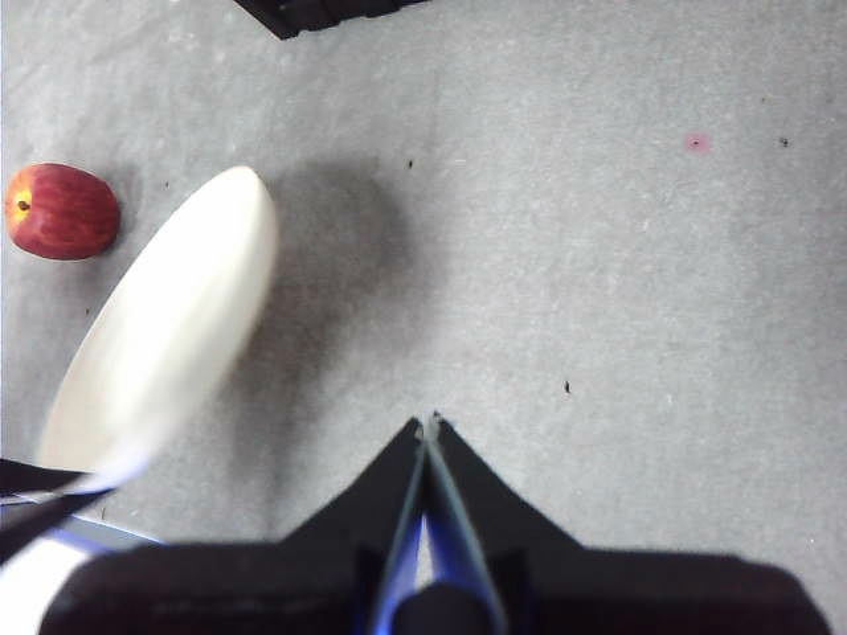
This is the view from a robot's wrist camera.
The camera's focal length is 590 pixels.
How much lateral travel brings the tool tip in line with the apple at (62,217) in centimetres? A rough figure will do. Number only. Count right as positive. -27
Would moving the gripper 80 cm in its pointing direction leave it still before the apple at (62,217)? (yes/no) No.
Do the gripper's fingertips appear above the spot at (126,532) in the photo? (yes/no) Yes.
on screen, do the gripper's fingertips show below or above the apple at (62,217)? Below.
